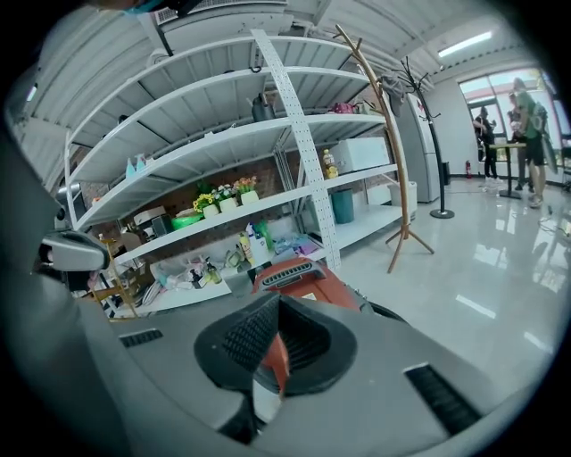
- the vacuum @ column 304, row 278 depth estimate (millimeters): 285
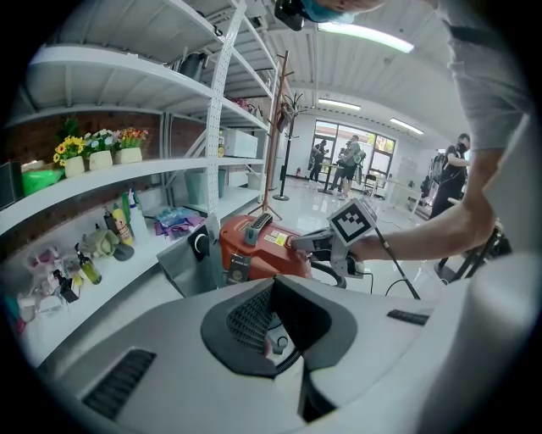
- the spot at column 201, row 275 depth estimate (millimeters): 363
